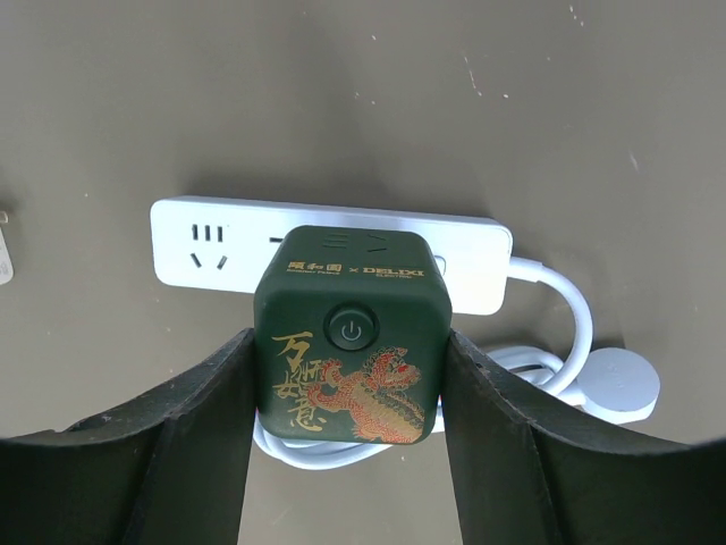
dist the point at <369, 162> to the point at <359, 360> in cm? Roughly 13.0 cm.
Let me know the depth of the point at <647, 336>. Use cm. Roughly 23.6 cm.
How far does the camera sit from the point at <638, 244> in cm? Roughly 22.3 cm.
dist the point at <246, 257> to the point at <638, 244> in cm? Roughly 19.6 cm.
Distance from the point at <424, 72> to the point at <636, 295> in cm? Roughly 15.7 cm.
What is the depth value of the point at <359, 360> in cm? Roughly 12.3 cm.
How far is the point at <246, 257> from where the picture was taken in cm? Roughly 21.8 cm.
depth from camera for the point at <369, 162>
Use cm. Roughly 22.5 cm.
